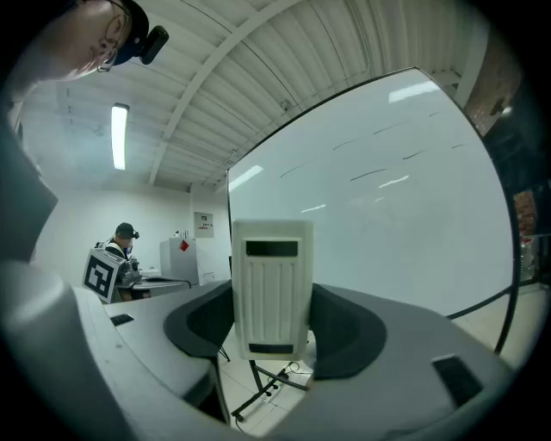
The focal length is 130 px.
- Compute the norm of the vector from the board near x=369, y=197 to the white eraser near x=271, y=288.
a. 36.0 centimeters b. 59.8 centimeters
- a
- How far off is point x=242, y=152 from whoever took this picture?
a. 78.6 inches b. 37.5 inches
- a
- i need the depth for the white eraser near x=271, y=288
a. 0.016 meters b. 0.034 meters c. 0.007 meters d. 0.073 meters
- d
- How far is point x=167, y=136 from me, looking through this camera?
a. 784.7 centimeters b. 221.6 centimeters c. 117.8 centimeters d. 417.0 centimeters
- c
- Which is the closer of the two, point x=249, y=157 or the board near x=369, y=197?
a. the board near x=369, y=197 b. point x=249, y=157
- a
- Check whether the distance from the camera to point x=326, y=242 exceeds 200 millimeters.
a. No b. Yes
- b
